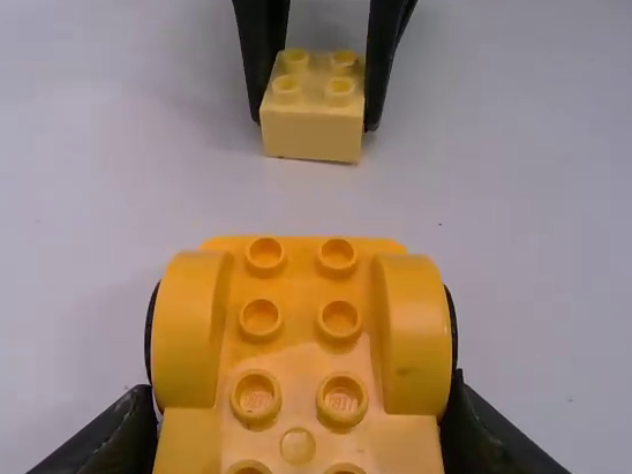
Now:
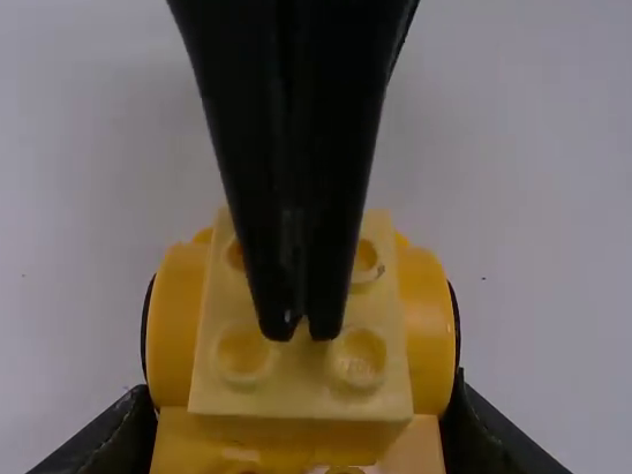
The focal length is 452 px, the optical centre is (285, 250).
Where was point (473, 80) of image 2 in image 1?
[434, 73]
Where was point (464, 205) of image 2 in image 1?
[424, 169]
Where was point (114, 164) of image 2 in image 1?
[121, 134]
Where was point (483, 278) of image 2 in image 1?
[439, 224]
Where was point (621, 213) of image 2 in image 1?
[558, 176]
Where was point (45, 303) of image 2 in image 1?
[59, 241]
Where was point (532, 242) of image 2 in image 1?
[482, 197]
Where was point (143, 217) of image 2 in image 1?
[146, 175]
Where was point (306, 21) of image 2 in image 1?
moved
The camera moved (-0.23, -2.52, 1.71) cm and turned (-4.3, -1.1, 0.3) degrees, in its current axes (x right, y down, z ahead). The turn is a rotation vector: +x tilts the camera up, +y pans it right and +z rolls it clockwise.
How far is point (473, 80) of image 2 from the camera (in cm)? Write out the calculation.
Match in image 1: (434, 73)
Lens distortion: small
Without the rotation = (434, 73) rotated by (4.3, 1.1, -0.3) degrees = (448, 30)
Shift in y = 30 - 80 = -50 px
Pixels from centre = 30 - 250 = -220 px
Depth = (focal length · move down - pixels from centre · move ahead) / shift = (452 · (-2.52) - (-220) · 1.71) / (-50) = (-1139.04 - (-376.2)) / (-50) = -762.84 / (-50) = 15.3 cm
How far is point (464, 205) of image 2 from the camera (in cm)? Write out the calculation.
Match in image 1: (424, 169)
Lens distortion: small
Without the rotation = (424, 169) rotated by (4.3, 1.1, -0.3) degrees = (435, 132)
Shift in y = 132 - 205 = -73 px
Pixels from centre = 132 - 250 = -118 px
Depth = (focal length · move down - pixels from centre · move ahead) / shift = (452 · (-2.52) - (-118) · 1.71) / (-73) = (-1139.04 - (-201.78)) / (-73) = -937.26 / (-73) = 12.8 cm
